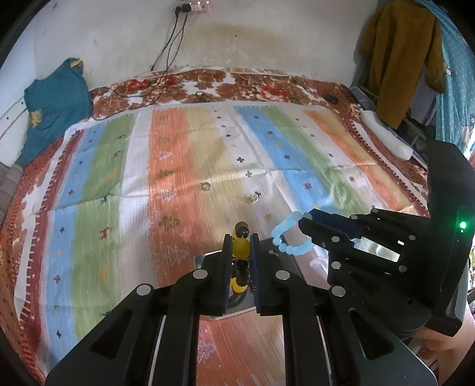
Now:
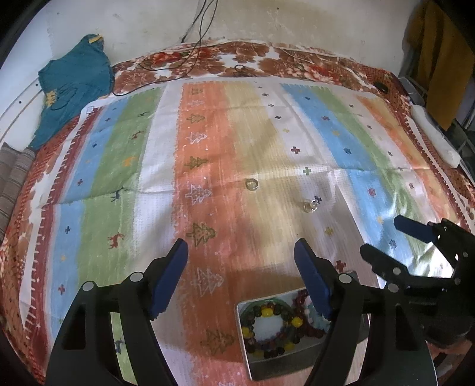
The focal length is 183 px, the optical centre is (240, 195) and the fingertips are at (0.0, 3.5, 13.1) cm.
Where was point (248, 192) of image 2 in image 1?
[203, 192]
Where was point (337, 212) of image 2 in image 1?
[274, 202]
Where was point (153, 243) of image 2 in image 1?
[134, 231]
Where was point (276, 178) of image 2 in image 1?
[224, 181]
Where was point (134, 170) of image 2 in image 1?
[117, 181]
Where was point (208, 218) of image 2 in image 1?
[174, 212]
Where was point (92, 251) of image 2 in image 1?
[85, 244]
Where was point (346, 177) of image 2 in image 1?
[283, 176]
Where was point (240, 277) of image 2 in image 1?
[199, 251]
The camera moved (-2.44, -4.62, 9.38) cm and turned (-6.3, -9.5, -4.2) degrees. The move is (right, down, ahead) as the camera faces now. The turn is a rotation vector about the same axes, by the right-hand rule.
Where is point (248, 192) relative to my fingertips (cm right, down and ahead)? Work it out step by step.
Same point in image 1: (203, 192)
Lens distortion: small
Without the rotation = (203, 192) rotated by (6.3, 9.5, 4.2) degrees = (235, 170)
Disparity in y = 170 - 192 = -22 px
Pixels from centre = 170 - 195 = -25 px
Depth = (focal length * move down - pixels from centre * move ahead) / disparity = (183 * (-4.62) - (-25) * 9.38) / (-22) = (-845.46 - (-234.5)) / (-22) = -610.96 / (-22) = 27.8 cm
Right of the camera = (x - centre x) * depth / focal length = (248 - 240) * 27.8 / 183 = 1.2 cm
Down from the camera = (y - centre y) * depth / focal length = (192 - 195) * 27.8 / 183 = -0.5 cm
Offset = (right, down, depth) - fingertips = (1.2, -0.5, 27.8) - (0.0, 3.5, 13.1) = (1.2, -4.0, 14.7) cm
Between the fingers? no
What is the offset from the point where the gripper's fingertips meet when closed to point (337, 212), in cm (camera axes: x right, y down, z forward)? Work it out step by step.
Same point in image 1: (274, 202)
Lens distortion: too large to triangulate
Depth ≈ 26.6 cm
Right of the camera ≈ 15.7 cm
Down from the camera ≈ 2.6 cm
Offset = (right, down, depth) - fingertips = (15.7, 2.6, 26.6) - (0.0, 3.5, 13.1) = (15.7, -0.9, 13.5) cm
Between the fingers? no
